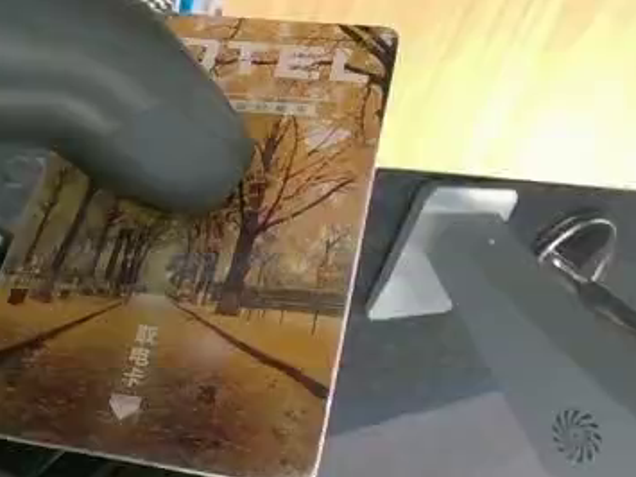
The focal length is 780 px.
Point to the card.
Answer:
(183, 264)

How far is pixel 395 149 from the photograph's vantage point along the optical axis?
11.09 inches

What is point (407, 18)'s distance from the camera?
0.827 ft

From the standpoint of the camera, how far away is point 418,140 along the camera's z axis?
285mm

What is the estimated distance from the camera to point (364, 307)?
66.50 inches

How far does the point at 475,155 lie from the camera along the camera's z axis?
311 mm

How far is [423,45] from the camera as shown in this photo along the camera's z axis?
26.3 cm
